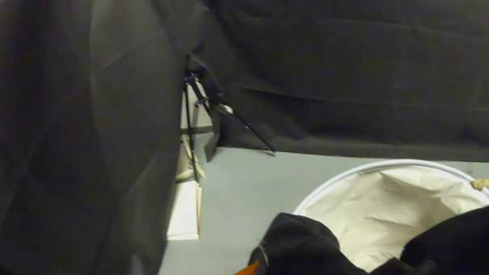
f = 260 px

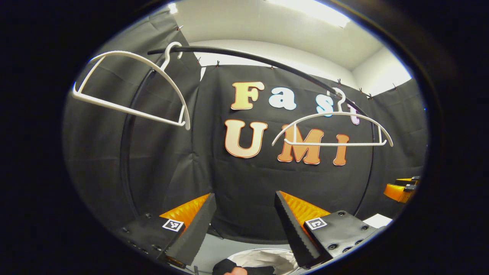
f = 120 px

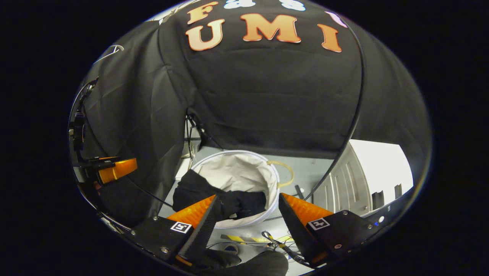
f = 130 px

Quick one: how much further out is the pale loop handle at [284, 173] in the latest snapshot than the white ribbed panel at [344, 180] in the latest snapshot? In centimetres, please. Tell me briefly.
Around 65.3 cm, I think.

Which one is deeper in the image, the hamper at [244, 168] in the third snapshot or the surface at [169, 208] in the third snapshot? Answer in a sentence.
That would be the surface at [169, 208] in the third snapshot.

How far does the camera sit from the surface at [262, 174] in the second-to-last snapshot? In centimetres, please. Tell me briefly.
86.4 cm.

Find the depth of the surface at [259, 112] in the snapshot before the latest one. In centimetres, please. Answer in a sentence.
That's 95.2 cm.

